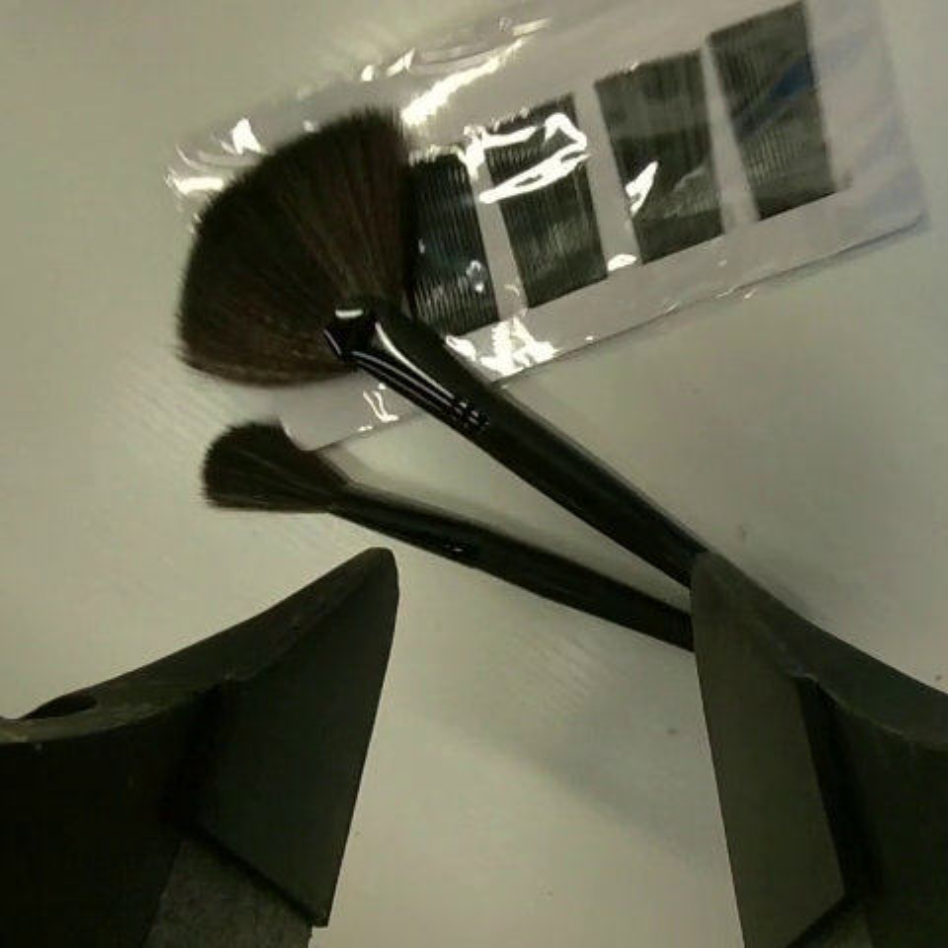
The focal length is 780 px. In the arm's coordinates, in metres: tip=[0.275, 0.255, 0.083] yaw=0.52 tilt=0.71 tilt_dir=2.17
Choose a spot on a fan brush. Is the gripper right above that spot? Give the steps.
Fan brush: at (455, 386)
Going straight down, the gripper lands at: (564, 509)
Error right in the image: about -0.027 m
Error up in the image: about 0.032 m
Image right, in the arm's axes = (cos(yaw), sin(yaw)) = (cos(0.52), sin(0.52)) = (0.868, 0.497)
Image up, in the arm's axes = (-sin(yaw), cos(yaw)) = (-0.497, 0.868)
Move = error right * image right + error up * image up = -0.027 * (0.868, 0.497) + 0.032 * (-0.497, 0.868) = (-0.039, 0.014) m
Target = tip + move = (0.275, 0.255) + (-0.039, 0.014) = (0.236, 0.269) m
Distance to move = sqrt((-0.039)^2 + 0.014^2) = 0.041 m
Lined up (within 0.02 m)? 0.041 >= 0.02, so no
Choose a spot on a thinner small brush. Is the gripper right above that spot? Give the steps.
Thinner small brush: at (455, 544)
Going straight down, the gripper lands at: (564, 509)
Error right in the image: about -0.029 m
Error up in the image: about -0.011 m
Image right, in the arm's axes = (cos(yaw), sin(yaw)) = (cos(0.52), sin(0.52)) = (0.868, 0.497)
Image up, in the arm's axes = (-sin(yaw), cos(yaw)) = (-0.497, 0.868)
Move = error right * image right + error up * image up = -0.029 * (0.868, 0.497) + (-0.011) * (-0.497, 0.868) = (-0.020, -0.024) m
Target = tip + move = (0.275, 0.255) + (-0.020, -0.024) = (0.255, 0.231) m
Distance to move = sqrt((-0.020)^2 + (-0.024)^2) = 0.031 m
Lined up (within 0.02 m)? 0.031 >= 0.02, so no
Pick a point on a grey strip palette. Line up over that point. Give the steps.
Grey strip palette: at (652, 139)
Going straight down, the gripper lands at: (564, 509)
Error right in the image: about 0.021 m
Error up in the image: about 0.091 m
Image right, in the arm's axes = (cos(yaw), sin(yaw)) = (cos(0.52), sin(0.52)) = (0.868, 0.497)
Image up, in the arm's axes = (-sin(yaw), cos(yaw)) = (-0.497, 0.868)
Move = error right * image right + error up * image up = 0.021 * (0.868, 0.497) + 0.091 * (-0.497, 0.868) = (-0.027, 0.089) m
Target = tip + move = (0.275, 0.255) + (-0.027, 0.089) = (0.248, 0.344) m
Distance to move = sqrt((-0.027)^2 + 0.089^2) = 0.093 m
Lined up to begin with (within 0.02 m)? 0.093 >= 0.02, so no
